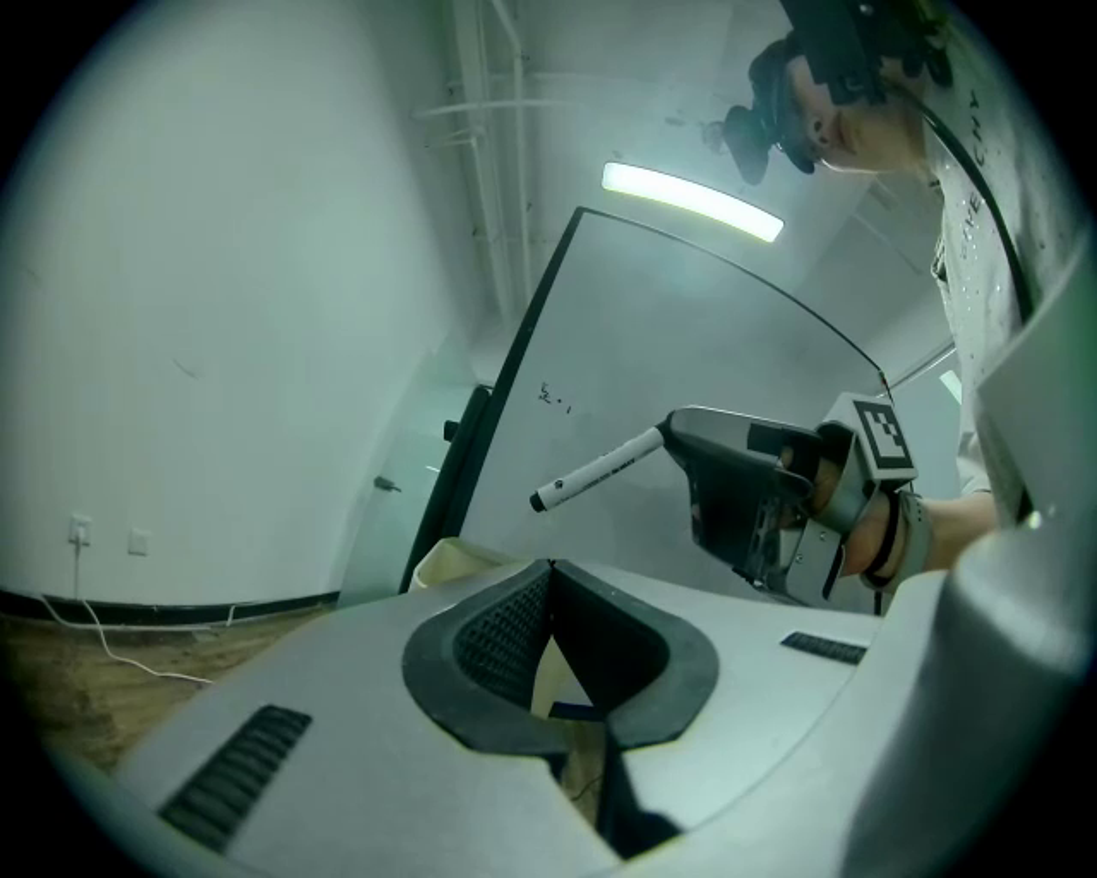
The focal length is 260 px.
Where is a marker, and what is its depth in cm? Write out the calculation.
Pixel: (600, 469)
Opposite edges: (531, 506), (661, 436)
Apparent span = √((661 - 531)² + (506 - 436)²) = 148 px
Actual span ≈ 11.0 cm
Depth = focal length · actual span / apparent span = 260 · 11.0 / 148 = 19.3 cm
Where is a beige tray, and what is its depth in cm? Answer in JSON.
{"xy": [451, 558], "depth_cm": 19.8}
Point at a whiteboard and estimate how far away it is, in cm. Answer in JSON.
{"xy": [688, 324], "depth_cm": 40.5}
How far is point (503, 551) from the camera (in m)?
0.255
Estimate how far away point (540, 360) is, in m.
0.337
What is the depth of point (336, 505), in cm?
137.0
